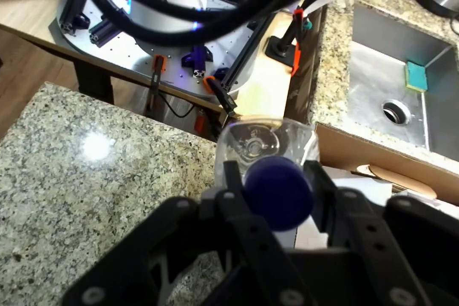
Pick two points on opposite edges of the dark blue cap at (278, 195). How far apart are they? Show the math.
Physical span ≈ 3.6 cm
Endpoints: (260, 159), (295, 227)
Span in pixels = sqrt((295 - 260)^2 + (227 - 159)^2) = 76 px
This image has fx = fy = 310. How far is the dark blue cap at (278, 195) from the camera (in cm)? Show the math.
Depth = focal length * physical span / span in pixels = 310 * 3.6 / 76 = 14.7 cm
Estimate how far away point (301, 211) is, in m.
0.145
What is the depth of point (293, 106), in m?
0.936
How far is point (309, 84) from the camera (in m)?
0.875
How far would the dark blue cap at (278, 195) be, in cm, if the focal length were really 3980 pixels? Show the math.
Depth = focal length * physical span / span in pixels = 3980 * 3.6 / 76 = 188.5 cm
